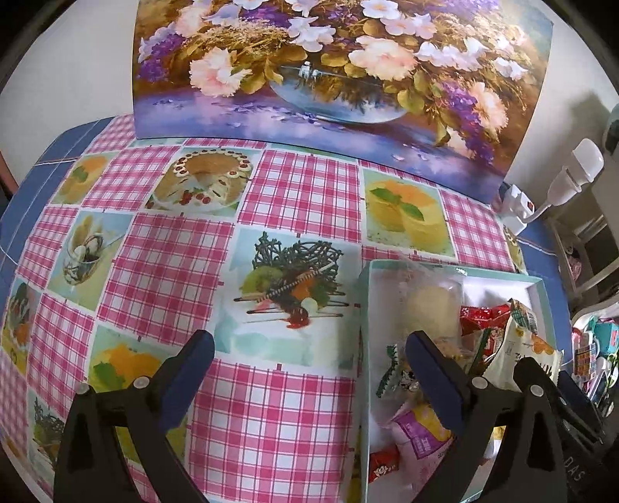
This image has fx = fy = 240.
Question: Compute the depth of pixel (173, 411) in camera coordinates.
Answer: 6.2 cm

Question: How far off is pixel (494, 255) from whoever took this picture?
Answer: 25.2 cm

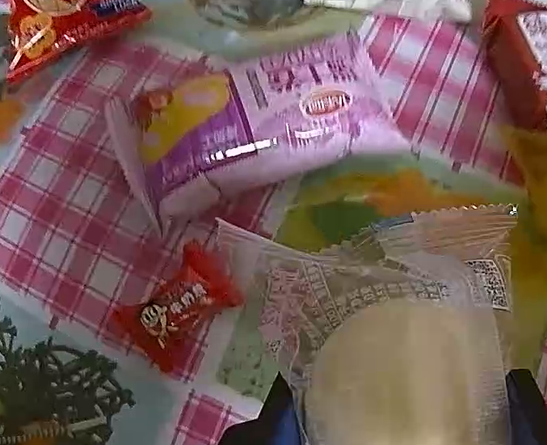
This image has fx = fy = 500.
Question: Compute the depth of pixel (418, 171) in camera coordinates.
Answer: 19.2 cm

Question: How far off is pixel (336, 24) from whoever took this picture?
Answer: 22.3 cm

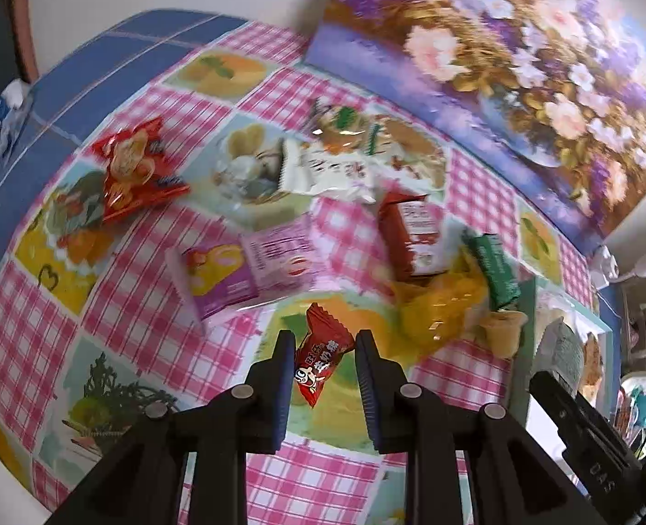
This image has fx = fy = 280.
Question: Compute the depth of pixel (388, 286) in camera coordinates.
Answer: 22.3 cm

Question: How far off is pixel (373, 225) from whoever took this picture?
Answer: 24.1 cm

